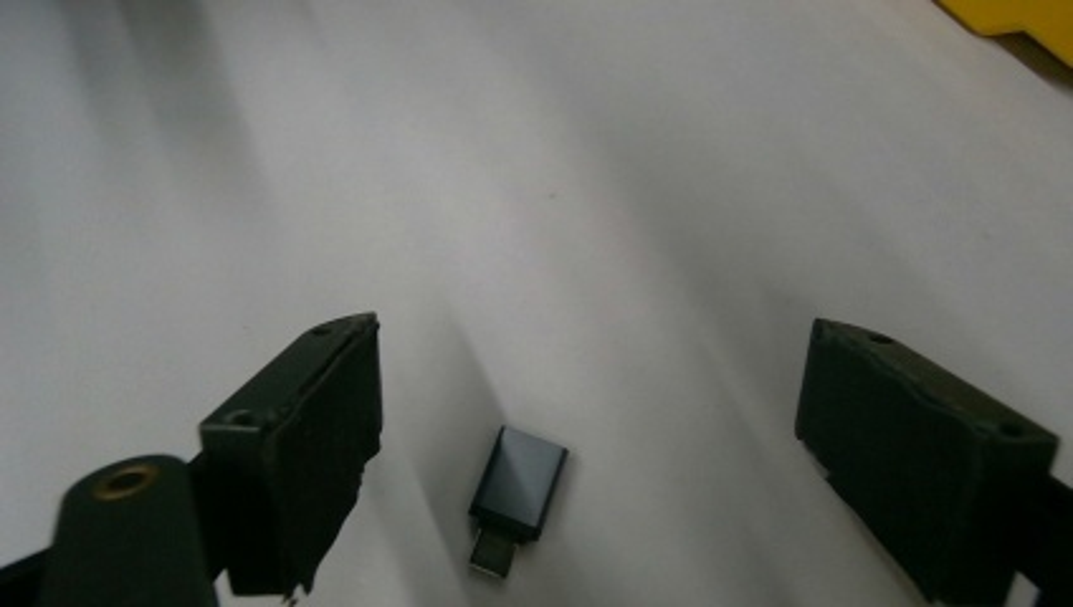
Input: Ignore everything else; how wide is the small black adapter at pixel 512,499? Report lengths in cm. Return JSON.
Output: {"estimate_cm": 1.4}
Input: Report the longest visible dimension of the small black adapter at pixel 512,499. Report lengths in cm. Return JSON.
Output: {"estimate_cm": 2.6}
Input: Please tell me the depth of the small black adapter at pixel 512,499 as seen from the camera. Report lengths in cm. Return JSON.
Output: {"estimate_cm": 10.6}
